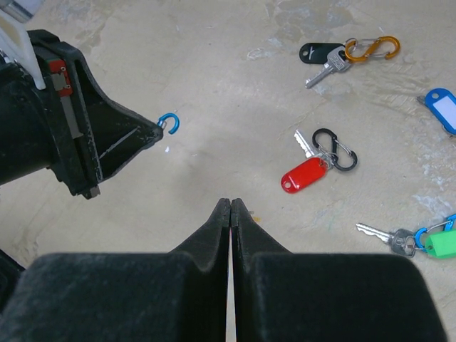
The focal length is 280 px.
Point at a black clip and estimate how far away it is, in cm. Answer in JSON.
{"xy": [333, 156], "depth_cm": 27.2}
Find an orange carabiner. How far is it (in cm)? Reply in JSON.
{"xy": [372, 43], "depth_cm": 27.9}
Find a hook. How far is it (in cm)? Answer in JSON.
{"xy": [162, 121], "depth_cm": 27.1}
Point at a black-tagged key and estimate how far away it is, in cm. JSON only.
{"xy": [312, 53], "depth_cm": 29.5}
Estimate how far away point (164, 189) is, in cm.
33.1
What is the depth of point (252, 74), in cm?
31.5
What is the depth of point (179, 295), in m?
0.033
